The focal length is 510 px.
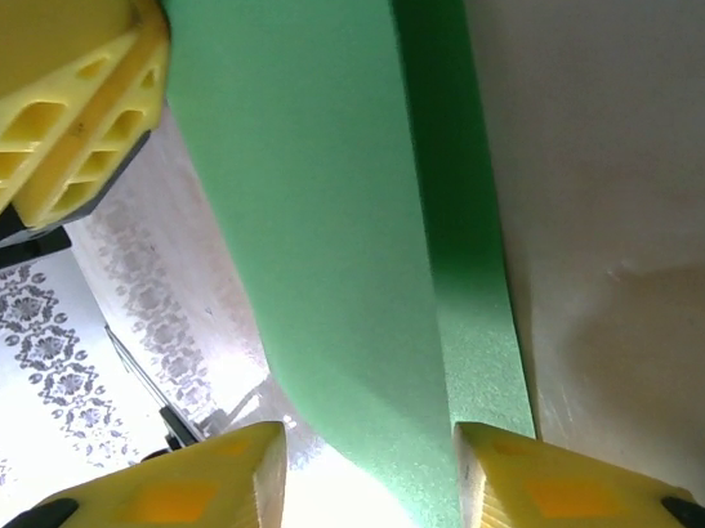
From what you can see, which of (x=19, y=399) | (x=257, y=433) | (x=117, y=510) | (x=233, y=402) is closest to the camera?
(x=117, y=510)

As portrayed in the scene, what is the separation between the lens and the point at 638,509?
0.200 feet

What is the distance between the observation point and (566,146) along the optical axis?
0.06 metres

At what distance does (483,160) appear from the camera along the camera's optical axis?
0.229 ft

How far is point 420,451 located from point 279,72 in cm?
9.0

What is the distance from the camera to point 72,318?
65.6 centimetres

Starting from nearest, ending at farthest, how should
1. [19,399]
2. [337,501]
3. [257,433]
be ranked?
1. [257,433]
2. [337,501]
3. [19,399]

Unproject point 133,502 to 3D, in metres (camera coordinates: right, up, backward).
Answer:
(-0.029, -0.031, -0.067)

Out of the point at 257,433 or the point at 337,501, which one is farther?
the point at 337,501

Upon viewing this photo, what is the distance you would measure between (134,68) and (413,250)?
0.242 ft

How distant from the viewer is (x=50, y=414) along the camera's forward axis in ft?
2.18

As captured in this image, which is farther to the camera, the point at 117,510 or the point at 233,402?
the point at 233,402

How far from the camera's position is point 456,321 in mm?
91

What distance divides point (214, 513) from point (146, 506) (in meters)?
0.01

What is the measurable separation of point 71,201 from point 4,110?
0.05 metres

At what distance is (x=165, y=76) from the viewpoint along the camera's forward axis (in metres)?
0.12

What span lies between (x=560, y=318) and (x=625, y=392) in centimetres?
1.3

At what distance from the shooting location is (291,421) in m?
0.20

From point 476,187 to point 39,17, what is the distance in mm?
81

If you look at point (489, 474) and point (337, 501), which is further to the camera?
point (337, 501)

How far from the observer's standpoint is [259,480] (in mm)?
75

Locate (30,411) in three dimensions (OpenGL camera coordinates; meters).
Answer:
(-0.407, -0.187, -0.650)

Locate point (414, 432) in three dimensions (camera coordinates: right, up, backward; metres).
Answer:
(0.015, -0.040, -0.120)
